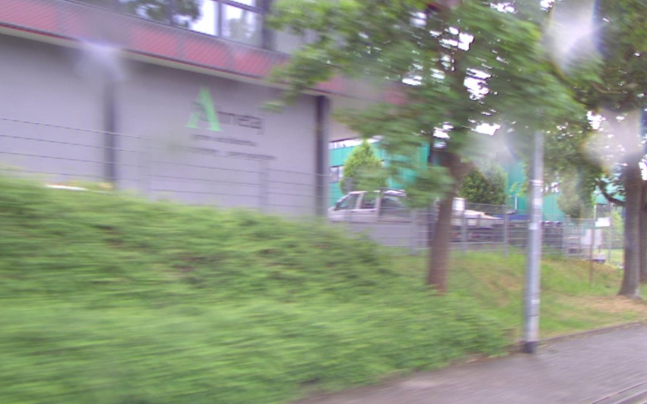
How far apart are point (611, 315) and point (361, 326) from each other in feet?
27.4

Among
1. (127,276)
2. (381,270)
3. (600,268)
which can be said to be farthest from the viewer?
(600,268)

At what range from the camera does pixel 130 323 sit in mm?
5099

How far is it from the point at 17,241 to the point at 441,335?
16.6 feet

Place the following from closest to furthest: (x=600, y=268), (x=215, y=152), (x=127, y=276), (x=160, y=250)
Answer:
1. (x=127, y=276)
2. (x=160, y=250)
3. (x=215, y=152)
4. (x=600, y=268)

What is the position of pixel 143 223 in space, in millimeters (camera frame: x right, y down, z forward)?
(-2204, 246, 7656)

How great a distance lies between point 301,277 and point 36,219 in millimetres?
3548

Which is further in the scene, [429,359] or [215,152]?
[215,152]

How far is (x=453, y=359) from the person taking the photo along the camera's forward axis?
316 inches

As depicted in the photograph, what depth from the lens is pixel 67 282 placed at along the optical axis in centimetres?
580

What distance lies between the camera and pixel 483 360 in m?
8.24

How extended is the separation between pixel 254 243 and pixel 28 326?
4.57 m

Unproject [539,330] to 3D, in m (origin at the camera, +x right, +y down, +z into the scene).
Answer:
(2.98, 1.74, 9.24)

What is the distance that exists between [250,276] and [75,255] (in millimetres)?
2231

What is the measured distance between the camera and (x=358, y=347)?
6.68m

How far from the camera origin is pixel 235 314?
596 centimetres

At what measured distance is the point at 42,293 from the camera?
17.5 ft

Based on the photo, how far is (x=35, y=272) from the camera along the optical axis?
5629 mm

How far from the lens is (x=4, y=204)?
6063 millimetres

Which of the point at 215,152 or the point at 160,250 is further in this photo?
the point at 215,152

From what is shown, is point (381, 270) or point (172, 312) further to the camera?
point (381, 270)

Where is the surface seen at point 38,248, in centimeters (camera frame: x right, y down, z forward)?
(-276, 42, 594)

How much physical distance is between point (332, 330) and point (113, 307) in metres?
2.27
